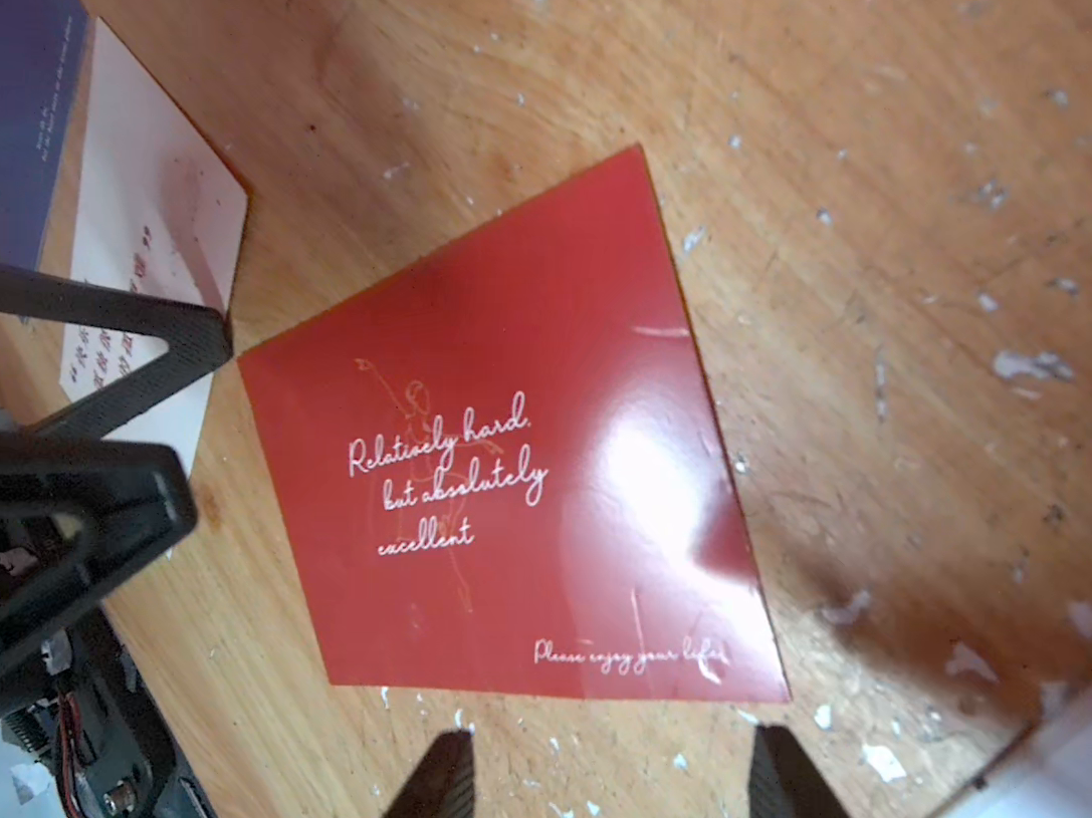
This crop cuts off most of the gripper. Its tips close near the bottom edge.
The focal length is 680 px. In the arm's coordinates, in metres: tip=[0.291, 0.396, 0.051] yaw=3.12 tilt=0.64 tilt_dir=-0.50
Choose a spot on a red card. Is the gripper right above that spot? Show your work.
Red card: at (485, 417)
Going straight down, the gripper lands at: (723, 657)
Error right in the picture ≈ -0.057 m
Error up in the picture ≈ 0.035 m
Picture right, in the arm's axes = (cos(yaw), sin(yaw)) = (cos(3.12), sin(3.12)) = (-1.000, 0.022)
Picture up, in the arm's axes = (-sin(yaw), cos(yaw)) = (-0.022, -1.000)
Move = error right × picture right + error up × picture up = -0.057 × (-1.000, 0.022) + 0.035 × (-0.022, -1.000) = (0.056, -0.036) m
Goal = tip + move = (0.291, 0.396) + (0.056, -0.036) = (0.347, 0.360) m
Distance to move = √(0.056² + (-0.036)²) = 0.067 m
Lined up (within 0.02 m)? 0.067 ≥ 0.02, so no
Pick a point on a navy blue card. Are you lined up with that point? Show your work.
Navy blue card: at (23, 15)
Going straight down, the gripper lands at: (723, 657)
Error right in the picture ≈ -0.277 m
Error up in the picture ≈ 0.144 m
Picture right, in the arm's axes = (cos(yaw), sin(yaw)) = (cos(3.12), sin(3.12)) = (-1.000, 0.022)
Picture up, in the arm's axes = (-sin(yaw), cos(yaw)) = (-0.022, -1.000)
Move = error right × picture right + error up × picture up = -0.277 × (-1.000, 0.022) + 0.144 × (-0.022, -1.000) = (0.274, -0.150) m
Goal = tip + move = (0.291, 0.396) + (0.274, -0.150) = (0.565, 0.246) m
Distance to move = √(0.274² + (-0.150)²) = 0.312 m
Lined up (within 0.02 m)? 0.312 ≥ 0.02, so no
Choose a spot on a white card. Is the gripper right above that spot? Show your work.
White card: at (163, 204)
Going straight down, the gripper lands at: (723, 657)
Error right in the picture ≈ -0.190 m
Error up in the picture ≈ 0.080 m
Picture right, in the arm's axes = (cos(yaw), sin(yaw)) = (cos(3.12), sin(3.12)) = (-1.000, 0.022)
Picture up, in the arm's axes = (-sin(yaw), cos(yaw)) = (-0.022, -1.000)
Move = error right × picture right + error up × picture up = -0.190 × (-1.000, 0.022) + 0.080 × (-0.022, -1.000) = (0.188, -0.084) m
Goal = tip + move = (0.291, 0.396) + (0.188, -0.084) = (0.479, 0.312) m
Distance to move = √(0.188² + (-0.084)²) = 0.206 m
Lined up (within 0.02 m)? 0.206 ≥ 0.02, so no
